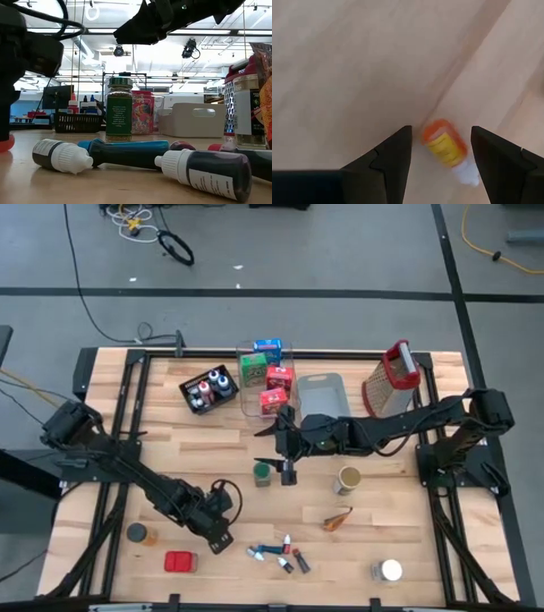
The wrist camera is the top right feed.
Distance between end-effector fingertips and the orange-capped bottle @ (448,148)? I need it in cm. 1.2 centimeters
